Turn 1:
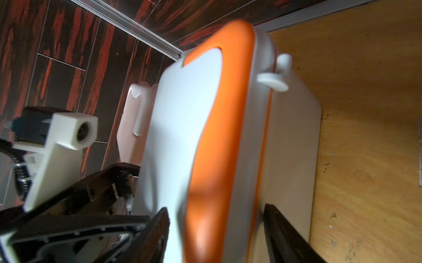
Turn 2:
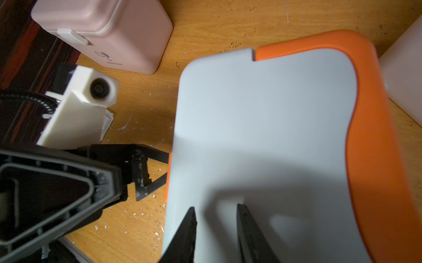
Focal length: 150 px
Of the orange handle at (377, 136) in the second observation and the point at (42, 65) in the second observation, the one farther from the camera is the point at (42, 65) in the second observation.
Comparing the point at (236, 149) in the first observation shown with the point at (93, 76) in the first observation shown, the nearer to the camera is the point at (236, 149) in the first observation shown.
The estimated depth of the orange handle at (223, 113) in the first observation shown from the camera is 8 centimetres.
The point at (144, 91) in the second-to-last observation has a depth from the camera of 25 centimetres.
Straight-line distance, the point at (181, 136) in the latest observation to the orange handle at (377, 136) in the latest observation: 12 centimetres.
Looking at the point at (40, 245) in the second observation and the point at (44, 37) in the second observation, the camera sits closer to the point at (40, 245) in the second observation.
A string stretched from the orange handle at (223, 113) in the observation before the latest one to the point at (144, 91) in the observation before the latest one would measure 22 centimetres.
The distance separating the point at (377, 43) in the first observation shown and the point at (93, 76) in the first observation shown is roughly 72 centimetres.
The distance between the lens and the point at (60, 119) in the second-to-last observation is 13 centimetres.
